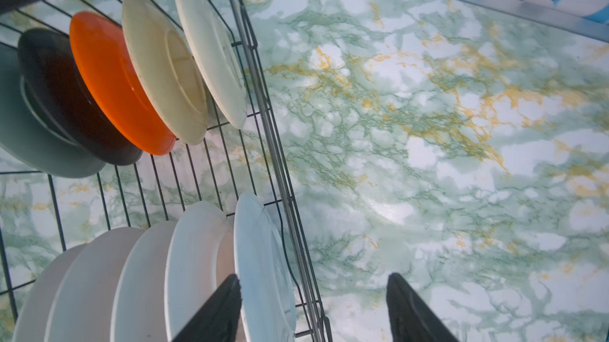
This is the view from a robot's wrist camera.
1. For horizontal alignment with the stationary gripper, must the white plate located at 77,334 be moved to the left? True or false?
false
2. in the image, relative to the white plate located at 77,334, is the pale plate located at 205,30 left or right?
right
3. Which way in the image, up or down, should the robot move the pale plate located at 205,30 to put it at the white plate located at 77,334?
down
